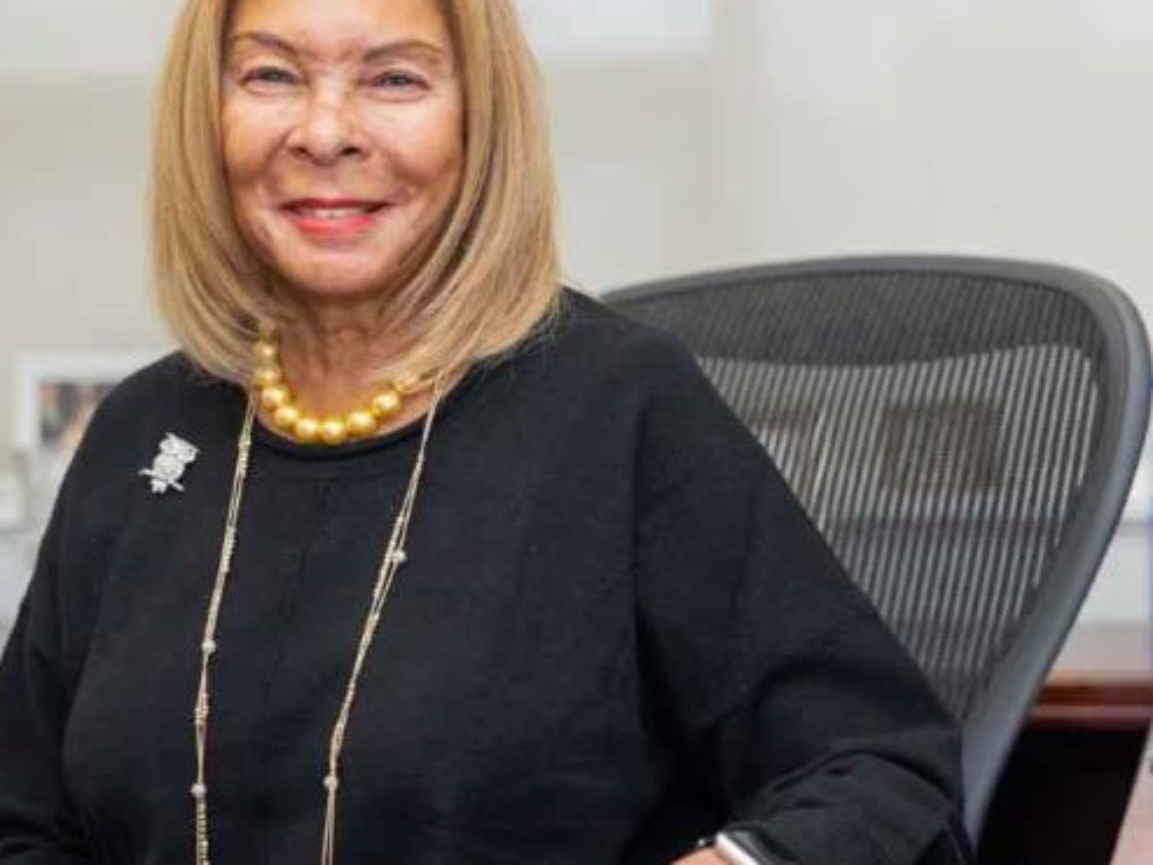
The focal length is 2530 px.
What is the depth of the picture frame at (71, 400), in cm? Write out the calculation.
Edge pixels: (17, 358), (157, 357)
Actual size ≈ 17.1 cm
Apparent size = sqrt((157 - 17)^2 + (358 - 357)^2) = 140 px
Depth = focal length * actual size / apparent size = 2530 * 17.1 / 140 = 309.0 cm
